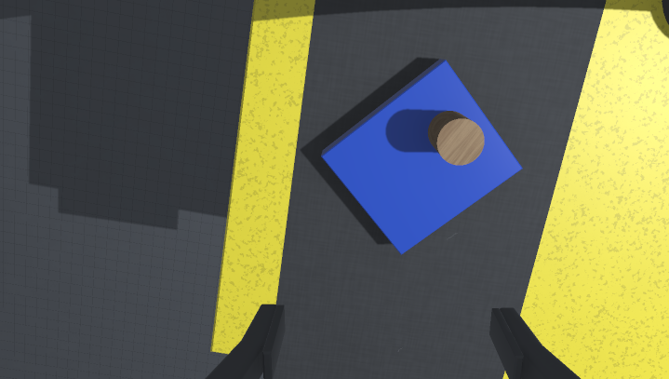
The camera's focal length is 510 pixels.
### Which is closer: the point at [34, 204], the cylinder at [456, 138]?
The cylinder at [456, 138], by the look of it.

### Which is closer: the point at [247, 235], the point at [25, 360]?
The point at [247, 235], by the look of it.

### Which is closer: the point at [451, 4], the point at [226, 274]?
The point at [451, 4], by the look of it.

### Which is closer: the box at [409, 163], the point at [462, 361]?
The box at [409, 163], by the look of it.

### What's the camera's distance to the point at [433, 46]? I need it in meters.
Depth: 0.400 meters.

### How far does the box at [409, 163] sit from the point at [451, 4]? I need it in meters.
They're about 0.127 meters apart.

